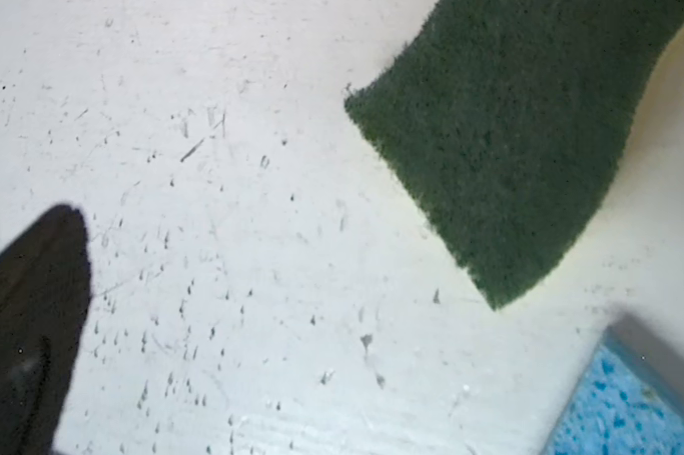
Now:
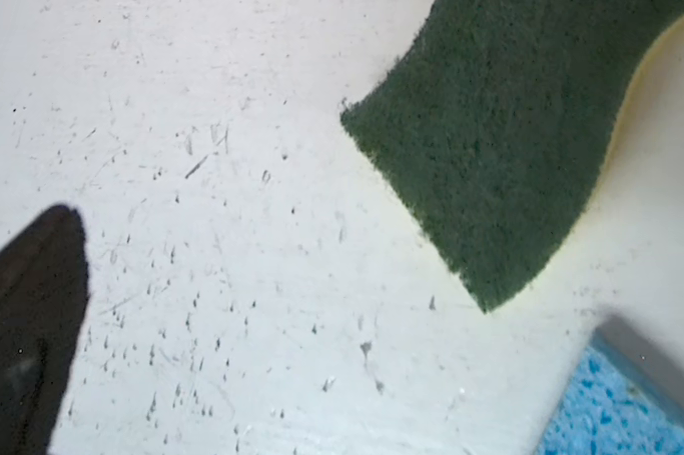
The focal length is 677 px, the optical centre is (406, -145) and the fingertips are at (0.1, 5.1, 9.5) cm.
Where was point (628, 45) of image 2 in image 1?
[649, 35]
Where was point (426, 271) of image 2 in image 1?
[430, 263]
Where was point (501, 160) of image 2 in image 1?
[513, 152]
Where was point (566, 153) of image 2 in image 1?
[582, 146]
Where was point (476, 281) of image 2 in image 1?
[485, 276]
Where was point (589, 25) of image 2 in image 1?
[608, 14]
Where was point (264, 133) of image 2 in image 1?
[263, 117]
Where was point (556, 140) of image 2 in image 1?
[572, 132]
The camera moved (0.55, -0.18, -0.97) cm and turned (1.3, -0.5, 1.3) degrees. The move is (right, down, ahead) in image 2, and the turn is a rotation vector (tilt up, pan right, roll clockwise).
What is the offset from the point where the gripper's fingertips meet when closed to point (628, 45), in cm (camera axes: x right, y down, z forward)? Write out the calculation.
In image 1: (649, 35)
Lens distortion: small
Corrected for the turn = (649, 35) rotated by (-1.3, 0.5, -1.3) degrees = (661, 46)
Disparity in x = 661 - 628 = 33 px
Pixels from centre = 661 - 406 = 255 px
Depth = (focal length · move right - pixels from centre · move ahead) / disparity = (677 · 0.55 - 255 · (-0.97)) / 33 = (372.35 - (-247.35)) / 33 = 619.7 / 33 = 18.8 cm
Right of the camera ≈ 6.2 cm
Down from the camera ≈ 4.9 cm
From the fingertips = (right, down, depth) - fingertips = (6.2, 4.9, 18.8) - (0.1, 5.1, 9.5) = (6.1, -0.2, 9.3) cm
Between the fingers? no
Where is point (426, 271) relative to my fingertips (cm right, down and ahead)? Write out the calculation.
In image 1: (430, 263)
Lens distortion: small
Corrected for the turn = (430, 263) rotated by (-1.3, 0.5, -1.3) degrees = (446, 284)
Disparity in x = 446 - 426 = 20 px
Pixels from centre = 446 - 406 = 40 px
Depth = (focal length · move right - pixels from centre · move ahead) / disparity = (677 · 0.55 - 40 · (-0.97)) / 20 = (372.35 - (-38.8)) / 20 = 411.15 / 20 = 20.6 cm
Right of the camera ≈ 0.6 cm
Down from the camera ≈ 11.9 cm
From the fingertips = (right, down, depth) - fingertips = (0.6, 11.9, 20.6) - (0.1, 5.1, 9.5) = (0.5, 6.8, 11.1) cm
Between the fingers? no
